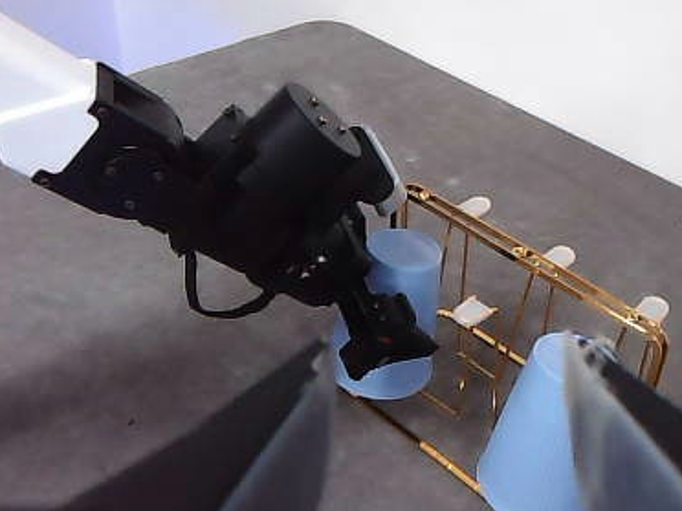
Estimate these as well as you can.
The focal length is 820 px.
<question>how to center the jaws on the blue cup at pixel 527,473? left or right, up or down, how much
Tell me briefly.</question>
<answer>That's 0.037 metres to the right and 0.268 metres down.</answer>
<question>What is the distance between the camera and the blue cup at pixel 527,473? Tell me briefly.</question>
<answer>I'd say 0.508 metres.</answer>
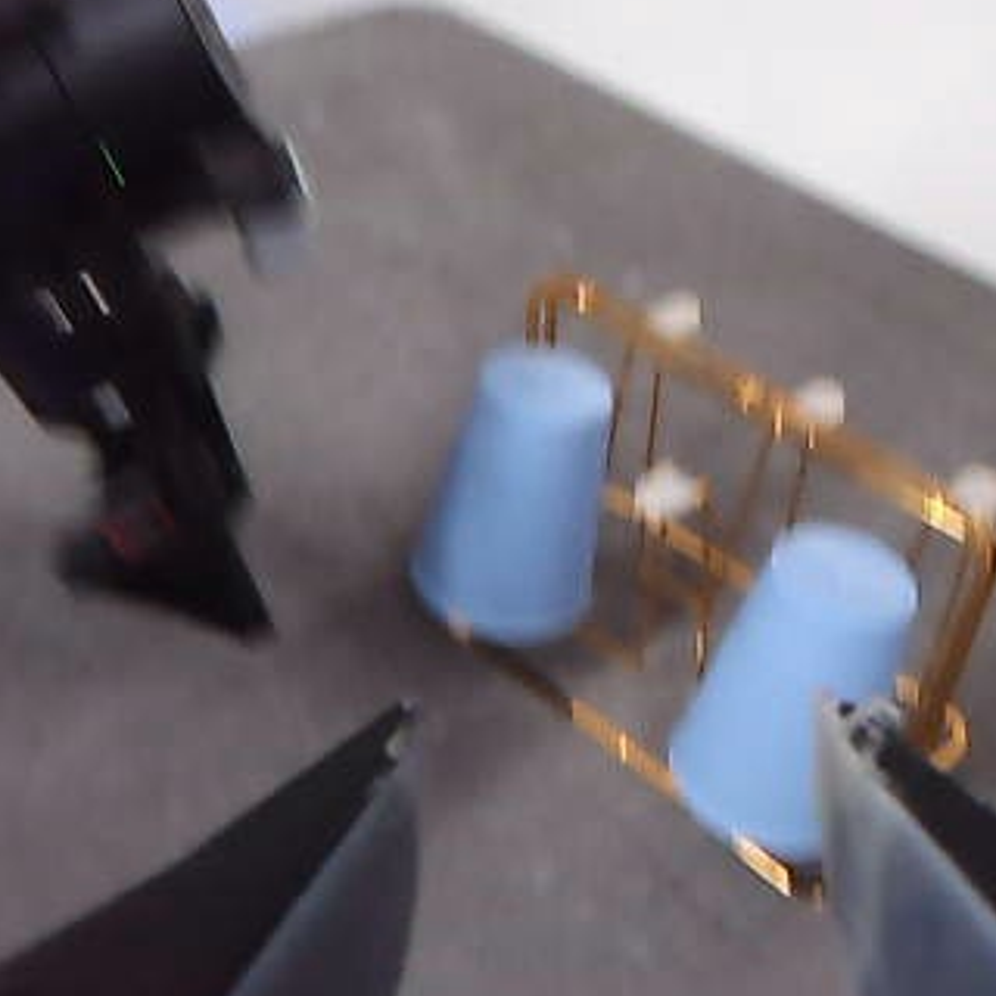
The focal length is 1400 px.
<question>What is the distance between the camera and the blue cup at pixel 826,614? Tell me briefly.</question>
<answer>I'd say 0.486 metres.</answer>
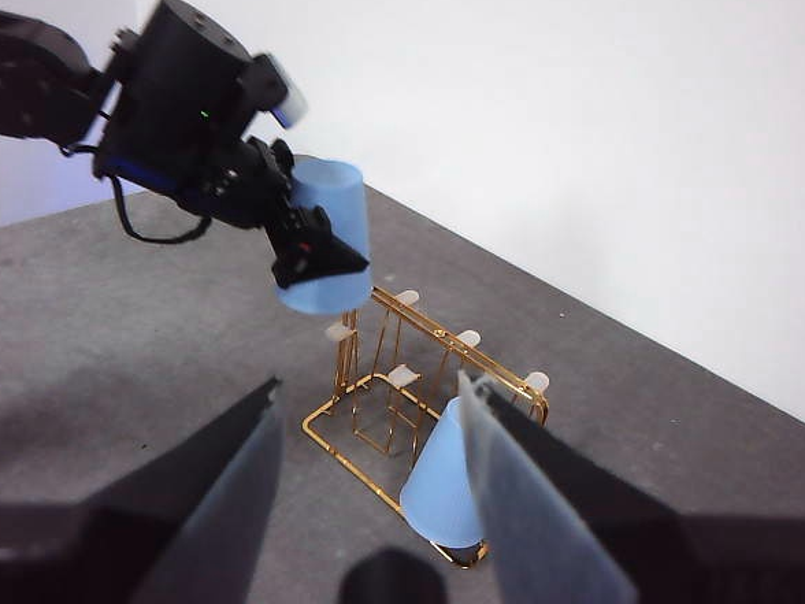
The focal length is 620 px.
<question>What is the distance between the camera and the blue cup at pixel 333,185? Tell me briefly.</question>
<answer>I'd say 0.435 metres.</answer>
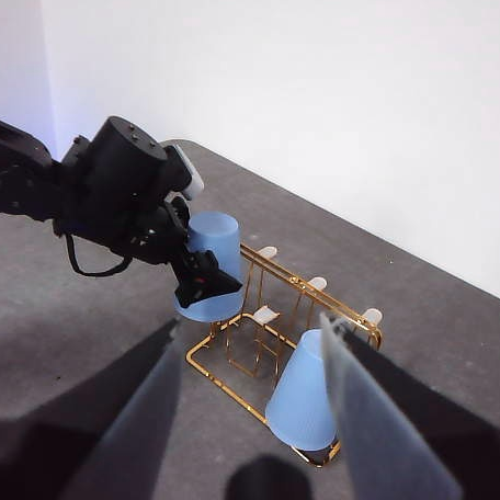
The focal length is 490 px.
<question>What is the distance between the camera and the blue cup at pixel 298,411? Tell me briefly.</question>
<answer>I'd say 0.504 metres.</answer>
